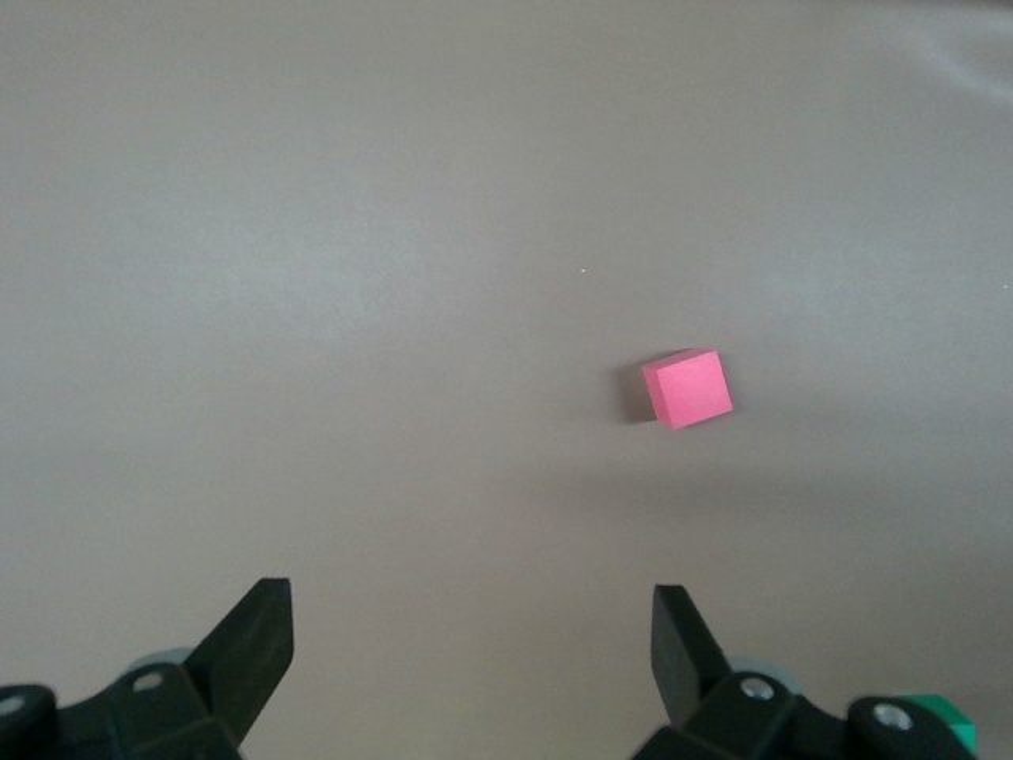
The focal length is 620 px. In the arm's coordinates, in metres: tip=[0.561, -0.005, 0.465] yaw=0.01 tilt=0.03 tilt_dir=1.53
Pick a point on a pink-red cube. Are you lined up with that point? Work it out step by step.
Pink-red cube: at (687, 387)
Going straight down, the gripper lands at: (501, 422)
Offset right in the picture: about 0.174 m
Offset up in the picture: about 0.036 m
Picture right, in the arm's axes = (cos(yaw), sin(yaw)) = (cos(0.01), sin(0.01)) = (1.000, 0.010)
Picture up, in the arm's axes = (-sin(yaw), cos(yaw)) = (-0.010, 1.000)
Move = offset right * picture right + offset up * picture up = 0.174 * (1.000, 0.010) + 0.036 * (-0.010, 1.000) = (0.174, 0.038) m
New position = tip + move = (0.561, -0.005) + (0.174, 0.038) = (0.735, 0.033) m
Length of the move = sqrt(0.174^2 + 0.038^2) = 0.178 m
Lined up (within 0.02 m)? 0.178 >= 0.02, so no
